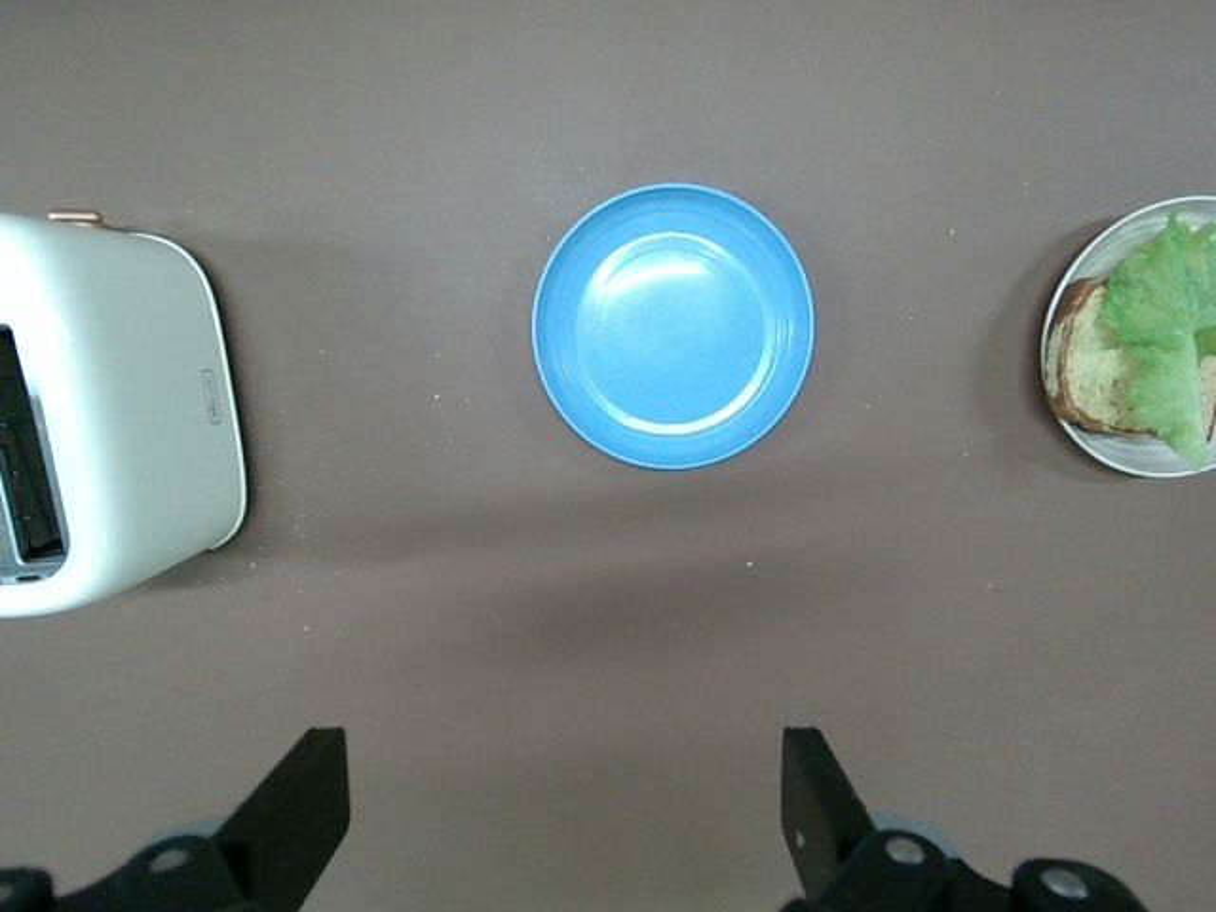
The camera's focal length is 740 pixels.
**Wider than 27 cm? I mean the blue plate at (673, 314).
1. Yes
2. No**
2

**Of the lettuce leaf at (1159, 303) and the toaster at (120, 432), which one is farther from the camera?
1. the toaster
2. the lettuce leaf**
2

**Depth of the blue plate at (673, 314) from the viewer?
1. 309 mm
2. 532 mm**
2

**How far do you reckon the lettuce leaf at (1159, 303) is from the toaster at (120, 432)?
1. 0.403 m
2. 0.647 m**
2

